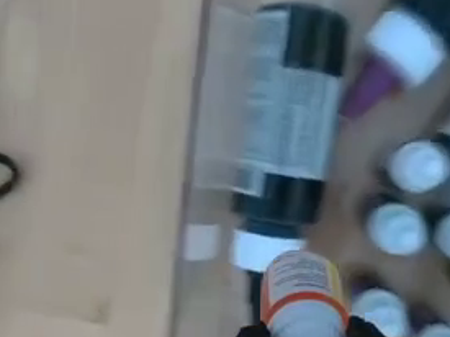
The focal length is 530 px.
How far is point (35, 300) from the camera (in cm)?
23.6
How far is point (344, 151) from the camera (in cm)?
21.6
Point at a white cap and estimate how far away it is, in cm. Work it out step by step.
Position in the image: (405, 41)
Edges: (379, 19), (433, 73)
Size in the image = √((433 − 379)² + (73 − 19)²) = 76 px
True size ≈ 2.7 cm
Depth = focal length × true size ÷ size in the image = 530 × 2.7 ÷ 76 = 18.8 cm
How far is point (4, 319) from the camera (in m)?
0.238
